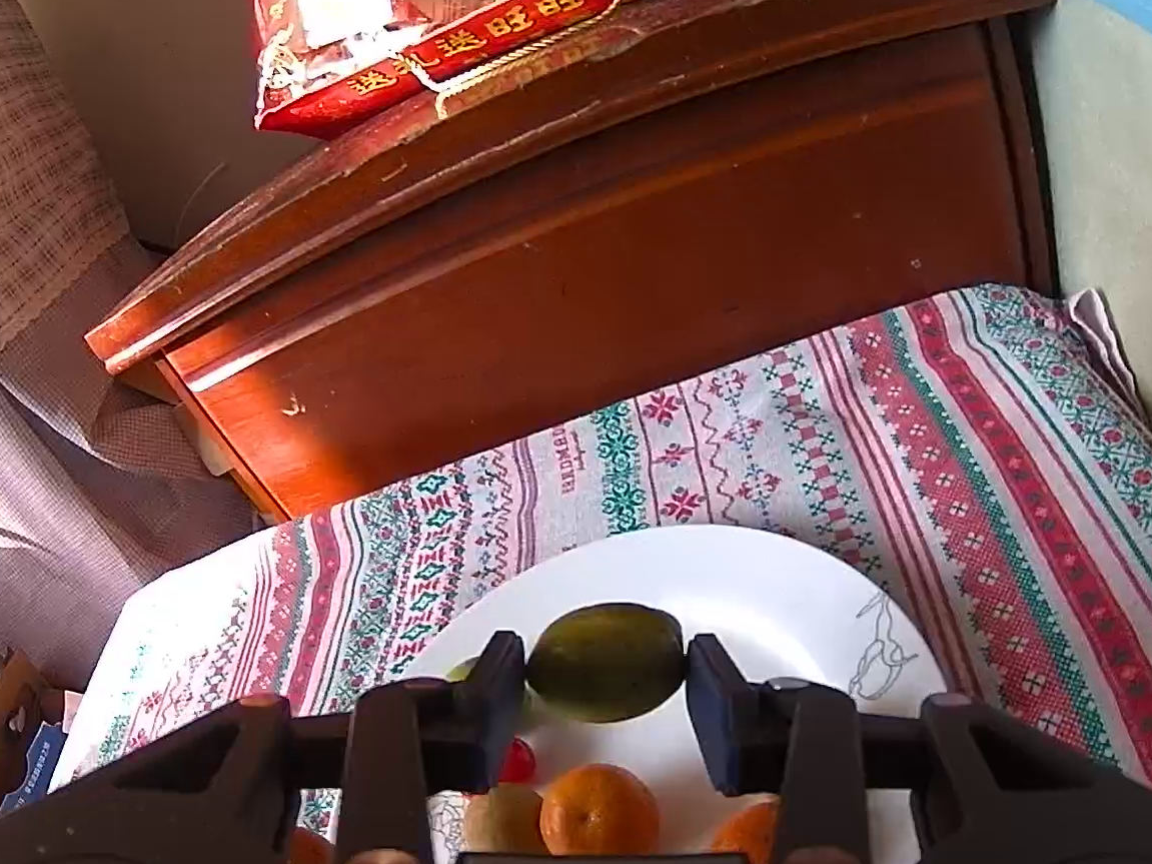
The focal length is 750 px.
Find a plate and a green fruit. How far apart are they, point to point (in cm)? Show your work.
Plate: at (786, 608), depth ≈ 23.3 cm
Green fruit: at (608, 662), depth ≈ 13.2 cm
Difference across the image ≈ 5.9 cm
Depth difference = 23.3 − 13.2 = 10.1 cm
Straight-line distance = √(difference across the image² + depth difference²) = √(5.9² + 10.1²) = 11.7 cm
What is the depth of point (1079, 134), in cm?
23.2
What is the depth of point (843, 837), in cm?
6.1
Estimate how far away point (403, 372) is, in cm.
35.7
